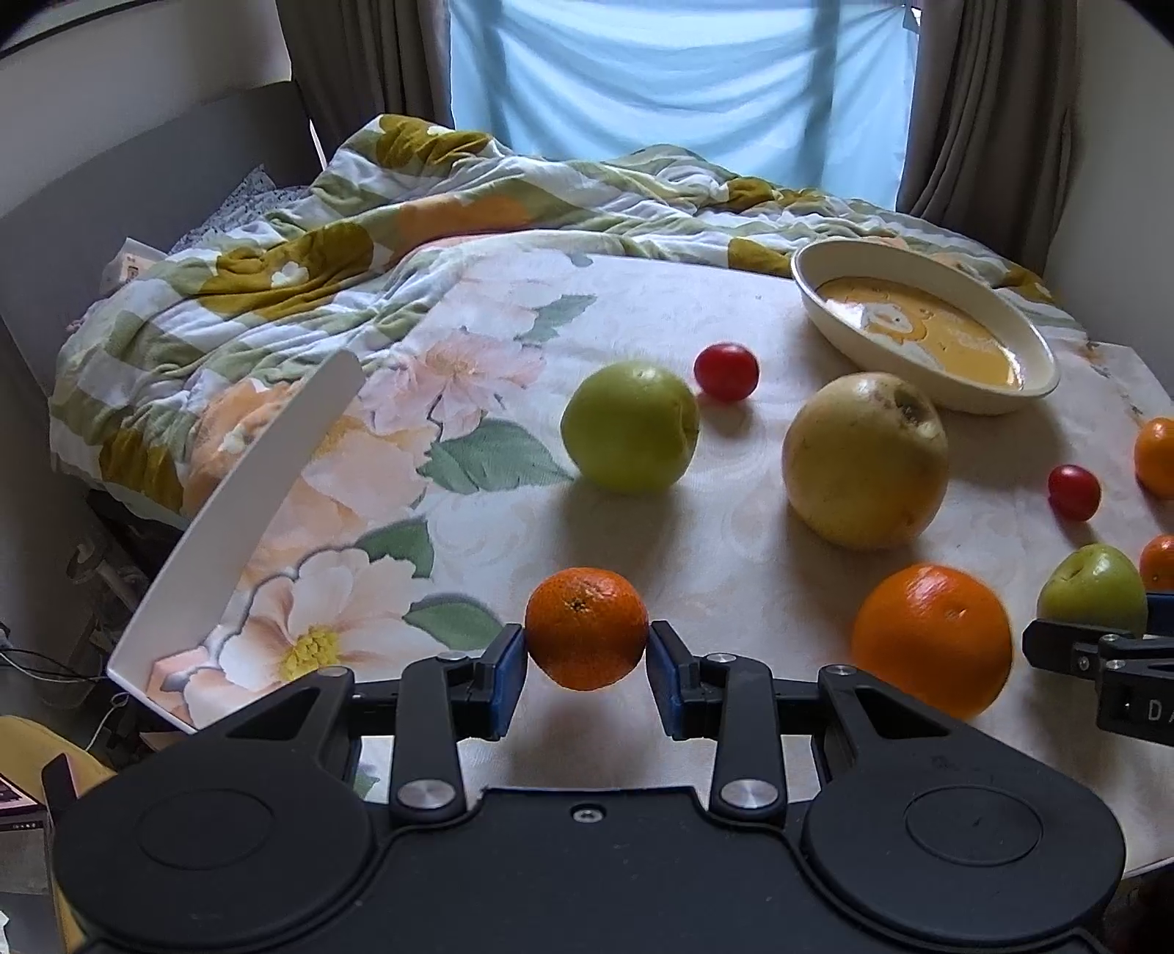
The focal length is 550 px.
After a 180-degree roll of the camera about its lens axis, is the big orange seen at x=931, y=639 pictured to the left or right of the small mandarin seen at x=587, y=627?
left
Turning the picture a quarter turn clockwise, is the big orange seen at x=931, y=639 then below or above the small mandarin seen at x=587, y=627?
below
